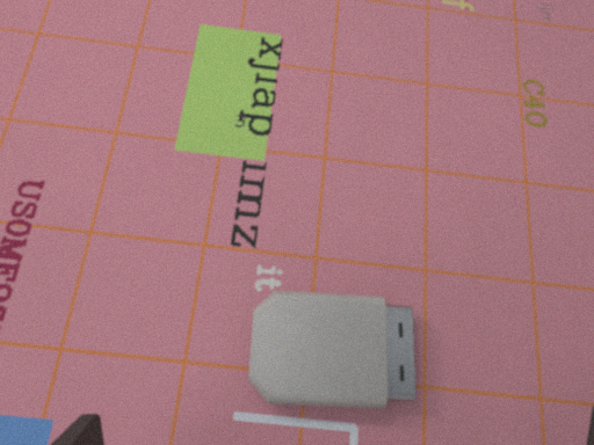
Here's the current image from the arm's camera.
**Question:** Am I supposed to move up or down in my camera frame to point at pixel (386,63)?
**Answer:** Up

**Question:** In the gripper frame, how far must I translate up or down so I'm aligned with pixel (470,184), in millimeters?
**Answer:** Up by 38 mm

**Question:** From the fingertips, how far forward (along the gripper axis) is the plug at (332,350), in millimeters?
**Answer:** Roughly 38 mm

**Question:** What forward distance along the gripper's pointing direction separates the fingertips from pixel (470,184), in millimeters?
**Answer:** Roughly 79 mm

**Question:** Current distance from fingertips to pixel (85,348), in millimeters?
**Answer:** Roughly 84 mm

**Question:** I need the approach-axis distance from the fingertips to pixel (386,63). Answer in millimeters.
**Answer:** Roughly 105 mm

**Question:** Quick one: lateral offset from the jaws to pixel (386,63), in millimeters?
**Answer:** Right by 25 mm

